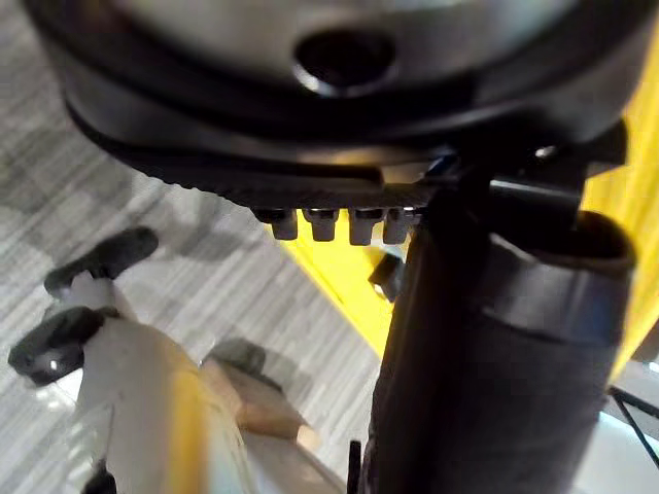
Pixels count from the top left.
Question: Estimate depth: the spot at (220, 413).
A. 22.5 cm
B. 39.6 cm
Answer: A

Question: Quick one: how much further out is the spot at (10, 156) than the spot at (182, 466)?
A. 7.8 cm
B. 32.6 cm
C. 12.5 cm
D. 20.2 cm
Answer: B

Question: What's the distance from my viewpoint to the spot at (58, 197)?
A. 54.5 cm
B. 97.3 cm
C. 30.5 cm
D. 17.1 cm
Answer: A

Question: Where along the depth axis is the spot at (85, 355), counting from the camera?
A. 51.0 cm
B. 27.5 cm
Answer: B

Question: Guess how far the spot at (522, 323) is from the lens.
A. 4.5 cm
B. 2.2 cm
Answer: A

Question: How far away from the viewer does the spot at (527, 472) sit?
A. 1.6 cm
B. 3.7 cm
C. 5.6 cm
D. 2.4 cm
Answer: C

